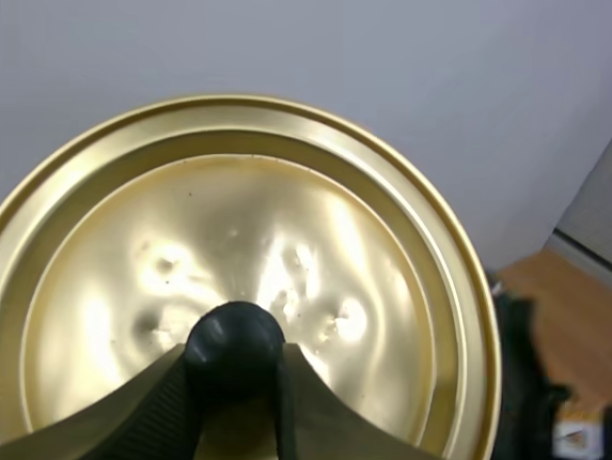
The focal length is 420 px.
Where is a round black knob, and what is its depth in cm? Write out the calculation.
Position in the image: (233, 352)
Opposite edges: (184, 357), (282, 344)
Span in pixels = sqrt((282 - 184)**2 + (357 - 344)**2) = 99 px
Actual span ~ 2.7 cm
Distance from the camera = focal length * actual span / span in pixels = 420 * 2.7 / 99 = 11.5 cm
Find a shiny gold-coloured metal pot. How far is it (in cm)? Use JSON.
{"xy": [187, 205], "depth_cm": 14.5}
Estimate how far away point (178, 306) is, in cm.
13.7
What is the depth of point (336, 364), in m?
0.14
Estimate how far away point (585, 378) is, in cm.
54.6
